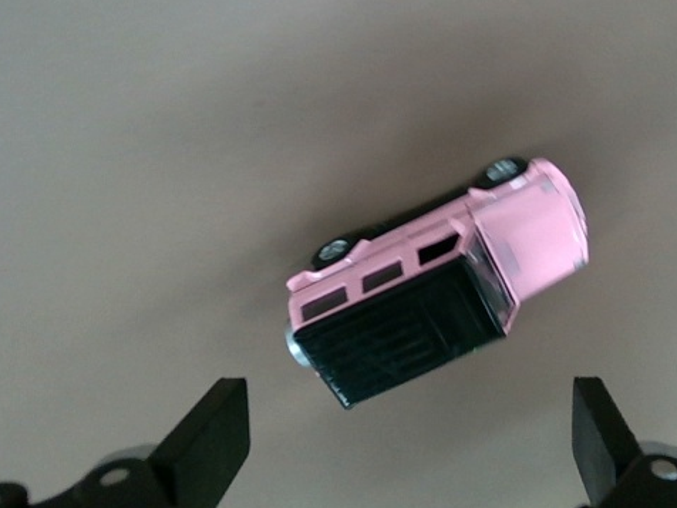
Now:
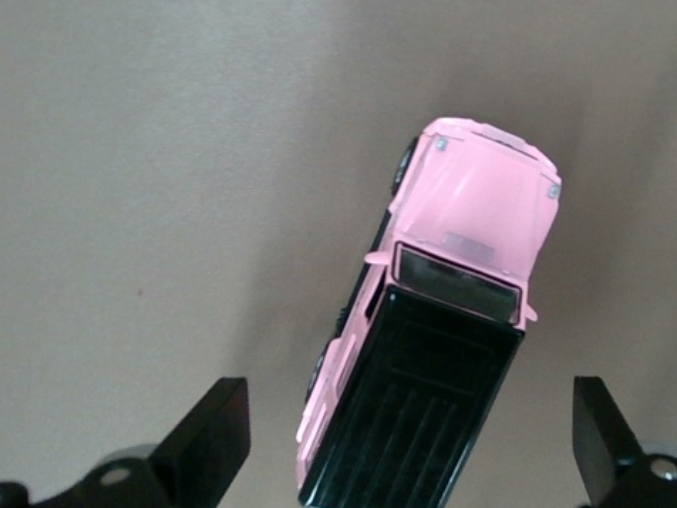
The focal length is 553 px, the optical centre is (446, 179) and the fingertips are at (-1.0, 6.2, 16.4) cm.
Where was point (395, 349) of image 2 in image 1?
[432, 292]
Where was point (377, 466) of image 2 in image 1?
[360, 348]
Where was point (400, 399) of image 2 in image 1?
[409, 322]
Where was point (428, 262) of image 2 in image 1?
[483, 253]
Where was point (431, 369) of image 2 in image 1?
[441, 319]
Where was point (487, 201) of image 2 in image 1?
[538, 237]
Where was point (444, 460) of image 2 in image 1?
[400, 375]
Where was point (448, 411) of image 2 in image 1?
[428, 350]
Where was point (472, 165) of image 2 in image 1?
[550, 212]
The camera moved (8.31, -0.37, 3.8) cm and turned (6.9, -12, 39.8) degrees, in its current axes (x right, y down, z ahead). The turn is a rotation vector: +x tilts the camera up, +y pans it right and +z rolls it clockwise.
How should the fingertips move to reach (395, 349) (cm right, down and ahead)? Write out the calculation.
In image 1: (432, 292)
Lens distortion: small
Corrected for the turn = (432, 292) rotated by (-6.9, 12, -39.8) degrees = (646, 304)
Disparity in x = 646 − 395 = 251 px
Pixels from centre = 646 − 446 = 200 px
Depth = (focal length × move right − pixels from centre × move ahead) / disparity = (553 × 8.31 − 200 × 3.8) / 251 = (4595.43 − 760) / 251 = 3835.43 / 251 = 15.3 cm
Right of the camera = (x − centre x) × depth / focal length = (395 − 446) × 15.3 / 553 = -1.4 cm
Down from the camera = (y − centre y) × depth / focal length = (349 − 179) × 15.3 / 553 = 4.7 cm
Offset = (right, down, depth) − fingertips = (-1.4, 4.7, 15.3) − (-1.0, 6.2, 16.4) = (-0.4, -1.5, -1.1) cm
Between the fingers? maybe
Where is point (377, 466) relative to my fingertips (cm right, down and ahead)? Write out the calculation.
In image 1: (360, 348)
Lens distortion: small
Corrected for the turn = (360, 348) rotated by (-6.9, 12, -39.8) degrees = (625, 399)
Disparity in x = 625 − 377 = 248 px
Pixels from centre = 625 − 446 = 179 px
Depth = (focal length × move right − pixels from centre × move ahead) / disparity = (553 × 8.31 − 179 × 3.8) / 248 = (4595.43 − 680.2) / 248 = 3915.23 / 248 = 15.8 cm
Right of the camera = (x − centre x) × depth / focal length = (377 − 446) × 15.8 / 553 = -2.0 cm
Down from the camera = (y − centre y) × depth / focal length = (466 − 179) × 15.8 / 553 = 8.2 cm
Offset = (right, down, depth) − fingertips = (-2.0, 8.2, 15.8) − (-1.0, 6.2, 16.4) = (-1.0, 2.0, -0.6) cm
Between the fingers? no
